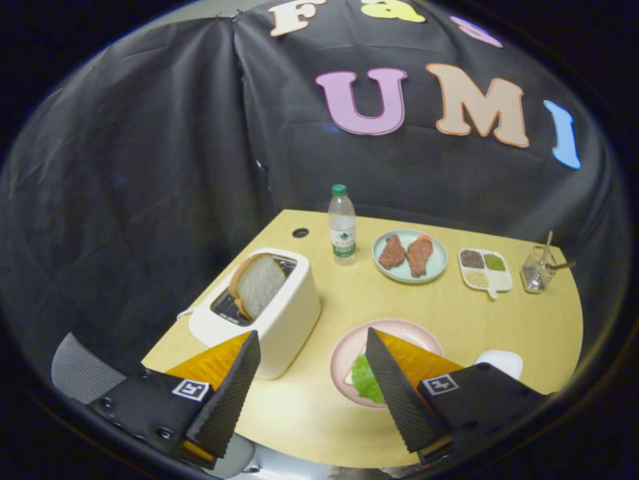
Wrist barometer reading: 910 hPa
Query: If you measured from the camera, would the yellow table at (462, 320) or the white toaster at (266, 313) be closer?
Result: white toaster
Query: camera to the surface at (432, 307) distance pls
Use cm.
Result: 41.8
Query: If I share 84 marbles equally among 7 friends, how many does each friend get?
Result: Each friend gets 12 marbles.
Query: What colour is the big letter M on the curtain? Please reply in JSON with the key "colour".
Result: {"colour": "orange"}
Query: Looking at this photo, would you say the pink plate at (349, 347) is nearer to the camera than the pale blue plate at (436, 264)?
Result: Yes
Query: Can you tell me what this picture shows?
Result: A two-jawed gripper is held over a table set with kitchen items and food, in front of a black curtain decorated with colourful letters.
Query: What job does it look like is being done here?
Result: Making a sandwich
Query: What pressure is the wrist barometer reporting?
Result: The wrist barometer is reporting 910 hPa.
